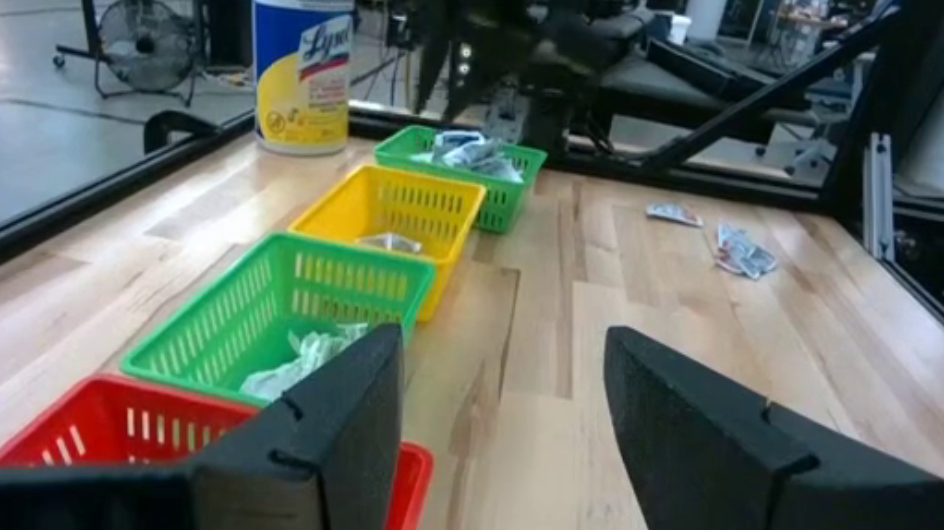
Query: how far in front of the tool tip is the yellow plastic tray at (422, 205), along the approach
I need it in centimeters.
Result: 41.6 cm
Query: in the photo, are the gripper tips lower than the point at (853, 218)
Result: yes
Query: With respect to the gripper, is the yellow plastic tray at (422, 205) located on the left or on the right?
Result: left
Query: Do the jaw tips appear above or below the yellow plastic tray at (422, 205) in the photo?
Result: below
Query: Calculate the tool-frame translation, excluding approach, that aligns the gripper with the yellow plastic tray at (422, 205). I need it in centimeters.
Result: 4.0 cm to the left; 9.2 cm down
